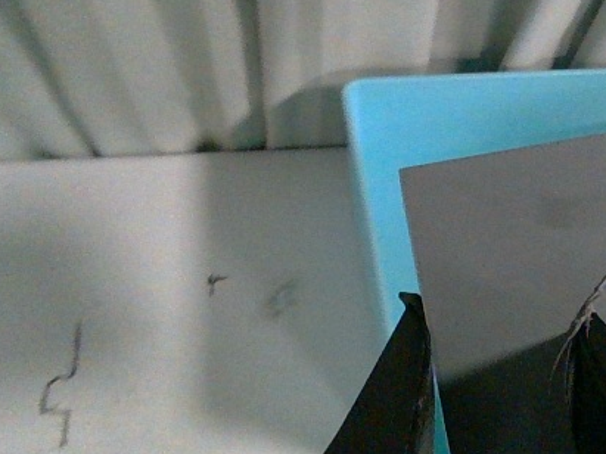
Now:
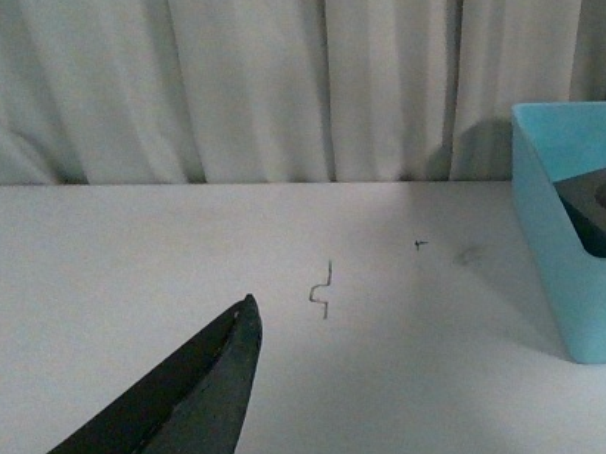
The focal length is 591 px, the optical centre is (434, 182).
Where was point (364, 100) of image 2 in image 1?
[110, 69]
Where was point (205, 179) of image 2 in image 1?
out of view
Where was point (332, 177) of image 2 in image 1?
[91, 150]
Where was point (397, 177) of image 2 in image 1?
[191, 147]
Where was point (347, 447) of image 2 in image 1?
out of view
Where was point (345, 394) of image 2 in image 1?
out of view
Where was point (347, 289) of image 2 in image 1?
[101, 379]
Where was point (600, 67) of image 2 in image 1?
[478, 18]
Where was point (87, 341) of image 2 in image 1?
out of view
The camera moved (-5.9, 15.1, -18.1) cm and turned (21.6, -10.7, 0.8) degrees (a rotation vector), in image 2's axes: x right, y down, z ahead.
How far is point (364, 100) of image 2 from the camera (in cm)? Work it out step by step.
In image 1: (110, 69)
Lens distortion: small
Without the rotation = (110, 69) rotated by (-21.6, 10.7, -0.8) degrees = (242, 299)
Parallax in y = 299 - 100 = 199 px
Pixels from centre = 299 - 182 = 117 px
Depth = (focal length * move down - pixels from centre * move ahead) / parallax = (591 * 15.1 - 117 * (-18.1)) / 199 = (8924.1 - (-2117.7)) / 199 = 11041.8 / 199 = 55.5 cm
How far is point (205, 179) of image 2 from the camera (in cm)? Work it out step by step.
In image 1: out of view, so can't triangulate
Depth by eye: about 61.1 cm
